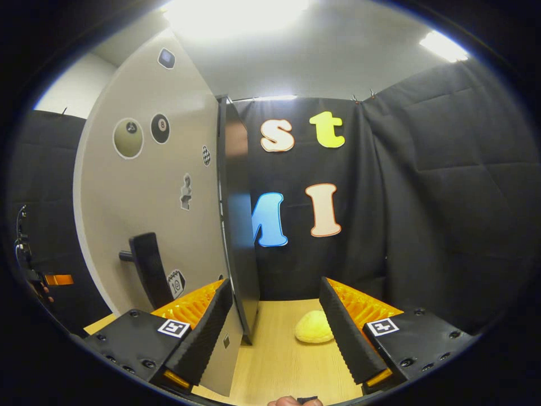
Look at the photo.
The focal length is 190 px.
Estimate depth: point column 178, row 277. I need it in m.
It's 0.192 meters away.
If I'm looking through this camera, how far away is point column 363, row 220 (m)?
Point column 363, row 220 sits about 0.806 meters away.
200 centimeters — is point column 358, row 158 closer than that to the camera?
Yes.
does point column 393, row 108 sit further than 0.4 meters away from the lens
Yes.
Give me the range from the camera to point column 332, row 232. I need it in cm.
85.9 centimeters.
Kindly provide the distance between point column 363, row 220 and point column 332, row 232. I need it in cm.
Around 17.2 centimeters, point to point.
